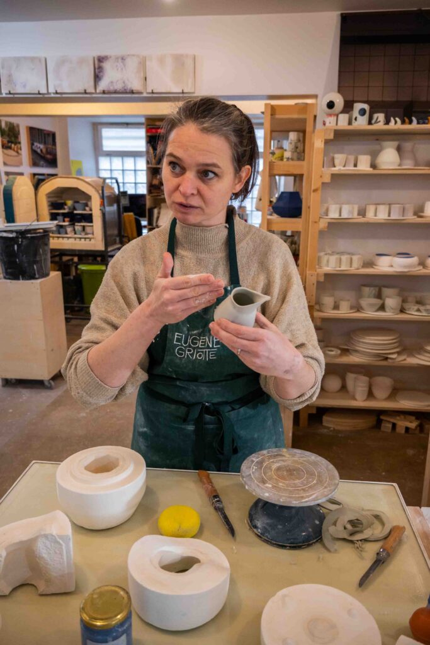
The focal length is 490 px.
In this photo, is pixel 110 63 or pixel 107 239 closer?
pixel 110 63

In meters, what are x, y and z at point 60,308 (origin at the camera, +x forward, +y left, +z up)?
(4.15, 1.32, 0.12)

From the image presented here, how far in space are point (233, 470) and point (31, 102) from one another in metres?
4.34

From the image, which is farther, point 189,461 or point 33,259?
point 33,259

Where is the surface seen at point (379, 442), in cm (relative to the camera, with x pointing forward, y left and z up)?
(331, -112, -82)

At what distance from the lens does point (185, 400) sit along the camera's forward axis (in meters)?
1.42

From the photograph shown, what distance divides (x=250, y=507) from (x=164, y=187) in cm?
82

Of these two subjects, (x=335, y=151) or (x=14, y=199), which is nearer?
(x=335, y=151)

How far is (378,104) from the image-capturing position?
3.57 meters

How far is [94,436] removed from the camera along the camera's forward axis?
329 cm

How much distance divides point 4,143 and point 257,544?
6.31 meters

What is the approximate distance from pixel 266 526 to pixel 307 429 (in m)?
2.53

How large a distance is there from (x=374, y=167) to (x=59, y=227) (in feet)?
11.8

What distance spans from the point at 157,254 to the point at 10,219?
3939 millimetres

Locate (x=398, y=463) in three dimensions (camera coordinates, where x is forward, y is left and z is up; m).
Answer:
(3.03, -1.14, -0.88)

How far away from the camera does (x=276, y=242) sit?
1.45 meters

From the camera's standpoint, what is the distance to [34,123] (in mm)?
7141

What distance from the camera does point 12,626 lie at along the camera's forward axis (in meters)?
0.81

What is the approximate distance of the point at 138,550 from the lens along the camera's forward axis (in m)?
0.87

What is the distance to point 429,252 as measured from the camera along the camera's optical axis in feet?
11.5

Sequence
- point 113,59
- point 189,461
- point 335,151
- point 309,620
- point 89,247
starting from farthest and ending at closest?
point 89,247, point 113,59, point 335,151, point 189,461, point 309,620

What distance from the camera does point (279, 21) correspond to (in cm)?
381

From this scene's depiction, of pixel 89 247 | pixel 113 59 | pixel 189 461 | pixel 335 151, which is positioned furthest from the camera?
pixel 89 247
